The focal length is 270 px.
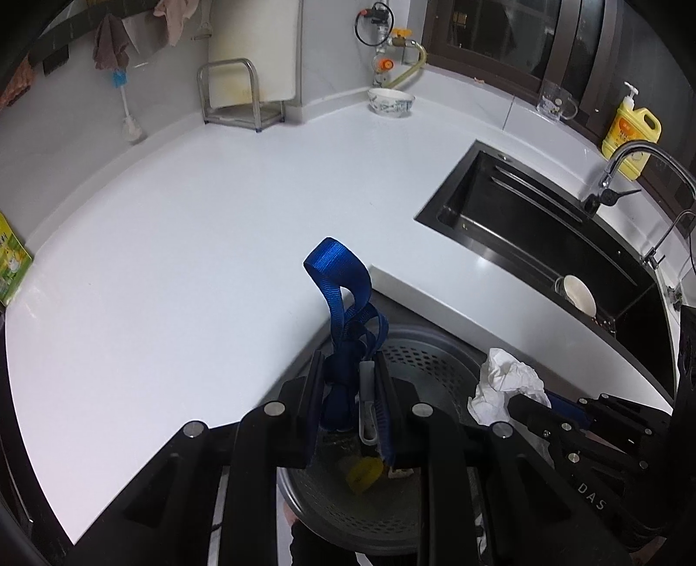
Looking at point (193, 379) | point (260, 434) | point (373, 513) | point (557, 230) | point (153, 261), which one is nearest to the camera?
point (260, 434)

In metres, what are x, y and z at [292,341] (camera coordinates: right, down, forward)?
(-0.046, 0.040, 0.213)

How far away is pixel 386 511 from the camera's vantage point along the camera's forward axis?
286 millimetres

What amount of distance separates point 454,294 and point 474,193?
0.457 metres

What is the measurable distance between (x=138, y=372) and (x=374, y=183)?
366 millimetres

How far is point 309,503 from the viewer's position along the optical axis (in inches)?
8.04

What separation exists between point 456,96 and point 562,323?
622mm

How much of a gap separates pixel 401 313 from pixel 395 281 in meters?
0.059

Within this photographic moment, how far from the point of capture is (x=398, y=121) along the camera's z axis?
1.747 feet

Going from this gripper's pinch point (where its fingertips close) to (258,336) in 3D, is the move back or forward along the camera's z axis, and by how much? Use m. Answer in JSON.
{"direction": "forward", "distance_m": 0.083}

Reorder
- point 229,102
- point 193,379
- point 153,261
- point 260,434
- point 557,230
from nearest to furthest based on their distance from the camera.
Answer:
point 260,434
point 193,379
point 153,261
point 229,102
point 557,230

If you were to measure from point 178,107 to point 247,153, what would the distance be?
0.971ft

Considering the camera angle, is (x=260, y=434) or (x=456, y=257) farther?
(x=456, y=257)

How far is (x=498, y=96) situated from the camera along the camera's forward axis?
45.6cm

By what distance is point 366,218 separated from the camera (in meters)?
0.308

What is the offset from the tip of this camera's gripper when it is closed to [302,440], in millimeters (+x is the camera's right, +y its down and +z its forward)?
(-13, 9, -60)

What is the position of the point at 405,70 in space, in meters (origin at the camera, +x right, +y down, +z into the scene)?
(0.151, -0.593, 0.517)

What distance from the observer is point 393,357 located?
34.9 centimetres

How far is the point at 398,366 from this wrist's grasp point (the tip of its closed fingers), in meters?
0.261

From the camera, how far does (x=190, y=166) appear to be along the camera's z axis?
376 mm

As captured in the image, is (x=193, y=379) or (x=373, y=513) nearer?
(x=193, y=379)

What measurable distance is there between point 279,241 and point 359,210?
10.6 cm

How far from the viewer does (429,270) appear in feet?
0.881

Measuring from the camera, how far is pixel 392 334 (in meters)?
0.299

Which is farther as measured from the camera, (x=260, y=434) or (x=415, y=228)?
(x=415, y=228)

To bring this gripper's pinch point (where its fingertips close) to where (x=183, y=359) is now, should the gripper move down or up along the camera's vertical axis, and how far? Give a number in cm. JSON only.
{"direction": "down", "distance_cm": 2.3}

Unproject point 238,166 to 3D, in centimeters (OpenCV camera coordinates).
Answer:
(-17.7, -20.3, 36.9)
